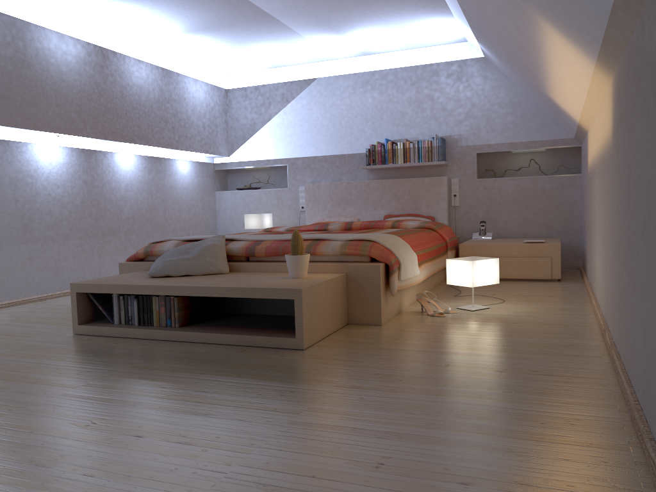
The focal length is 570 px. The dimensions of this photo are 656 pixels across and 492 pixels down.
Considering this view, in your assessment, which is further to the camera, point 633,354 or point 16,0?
point 16,0

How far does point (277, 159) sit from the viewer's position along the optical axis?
684 centimetres

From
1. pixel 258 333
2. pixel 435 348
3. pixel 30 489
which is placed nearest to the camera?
pixel 30 489

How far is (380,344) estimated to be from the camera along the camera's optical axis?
112 inches

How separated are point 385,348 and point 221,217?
4.77 metres

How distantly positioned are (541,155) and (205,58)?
3777 millimetres

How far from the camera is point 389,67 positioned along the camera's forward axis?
6250 millimetres

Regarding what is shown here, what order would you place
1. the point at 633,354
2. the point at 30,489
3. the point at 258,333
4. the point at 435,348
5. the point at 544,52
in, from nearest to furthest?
the point at 30,489 → the point at 633,354 → the point at 435,348 → the point at 258,333 → the point at 544,52

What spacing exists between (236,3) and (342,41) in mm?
1473

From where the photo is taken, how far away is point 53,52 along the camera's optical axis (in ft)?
15.1

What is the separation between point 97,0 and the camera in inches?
176

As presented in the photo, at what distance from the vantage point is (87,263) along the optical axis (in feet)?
17.1

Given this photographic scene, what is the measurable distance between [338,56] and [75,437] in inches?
212

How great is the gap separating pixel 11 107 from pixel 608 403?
434 cm

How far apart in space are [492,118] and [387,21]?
5.05 feet

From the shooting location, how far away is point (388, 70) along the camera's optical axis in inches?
246

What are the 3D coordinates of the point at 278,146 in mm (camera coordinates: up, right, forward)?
(1195, -588, 6816)

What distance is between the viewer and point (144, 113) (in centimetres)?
562

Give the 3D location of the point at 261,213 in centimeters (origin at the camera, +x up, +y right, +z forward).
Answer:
(40, -82, 697)

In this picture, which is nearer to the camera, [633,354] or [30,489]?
[30,489]

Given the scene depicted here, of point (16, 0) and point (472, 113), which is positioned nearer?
point (16, 0)

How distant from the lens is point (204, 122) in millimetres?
6586

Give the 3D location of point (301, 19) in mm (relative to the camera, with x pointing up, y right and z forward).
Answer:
(2019, -237, 5064)
